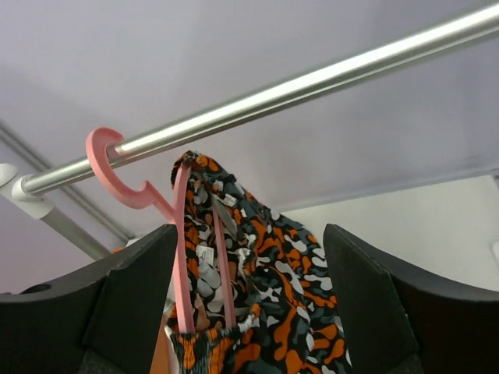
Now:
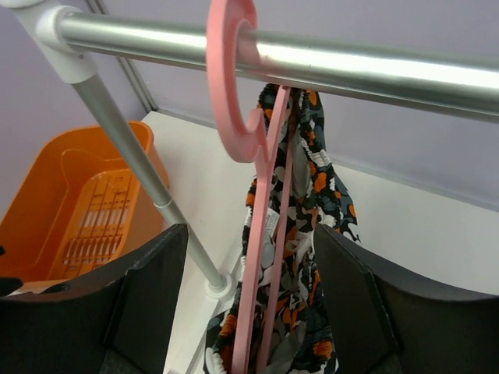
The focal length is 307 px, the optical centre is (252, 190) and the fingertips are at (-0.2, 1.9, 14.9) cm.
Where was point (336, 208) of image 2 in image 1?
[253, 227]
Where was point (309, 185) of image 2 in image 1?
[234, 223]
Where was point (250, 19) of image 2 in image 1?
[118, 139]
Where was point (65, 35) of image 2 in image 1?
[28, 190]
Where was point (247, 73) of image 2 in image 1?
[119, 163]
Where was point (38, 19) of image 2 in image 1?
[12, 188]
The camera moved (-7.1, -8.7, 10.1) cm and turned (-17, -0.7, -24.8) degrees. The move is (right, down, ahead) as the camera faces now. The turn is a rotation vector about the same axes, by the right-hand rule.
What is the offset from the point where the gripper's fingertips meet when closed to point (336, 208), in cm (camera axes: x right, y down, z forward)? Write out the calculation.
Same point in image 1: (253, 227)
Lens distortion: small
Corrected for the turn = (253, 227) rotated by (17, 0.7, 24.8) degrees = (261, 136)
Shift in x = 261 - 336 = -75 px
Pixels from centre = 261 - 252 = 9 px
Depth = (focal length * move right - pixels from centre * move ahead) / shift = (307 * (-7.1) - 9 * 10.1) / (-75) = (-2179.7 - 90.9) / (-75) = -2270.6 / (-75) = 30.3 cm
Right of the camera = (x - centre x) * depth / focal length = (336 - 252) * 30.3 / 307 = 8.3 cm
Down from the camera = (y - centre y) * depth / focal length = (208 - 190) * 30.3 / 307 = 1.8 cm
From the fingertips = (right, down, depth) - fingertips = (8.3, 1.8, 30.3) - (-0.2, 1.9, 14.9) = (8.5, -0.1, 15.4) cm
Between the fingers? no
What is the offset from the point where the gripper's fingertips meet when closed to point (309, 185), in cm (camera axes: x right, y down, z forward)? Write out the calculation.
Same point in image 1: (234, 223)
Lens distortion: small
Corrected for the turn = (234, 223) rotated by (17, 0.7, 24.8) degrees = (245, 124)
Shift in x = 245 - 309 = -64 px
Pixels from centre = 245 - 252 = -7 px
Depth = (focal length * move right - pixels from centre * move ahead) / shift = (307 * (-7.1) - (-7) * 10.1) / (-64) = (-2179.7 - (-70.7)) / (-64) = -2109 / (-64) = 33.0 cm
Right of the camera = (x - centre x) * depth / focal length = (309 - 252) * 33.0 / 307 = 6.1 cm
Down from the camera = (y - centre y) * depth / focal length = (185 - 190) * 33.0 / 307 = -0.5 cm
From the fingertips = (right, down, depth) - fingertips = (6.1, -0.5, 33.0) - (-0.2, 1.9, 14.9) = (6.3, -2.4, 18.1) cm
Between the fingers? no
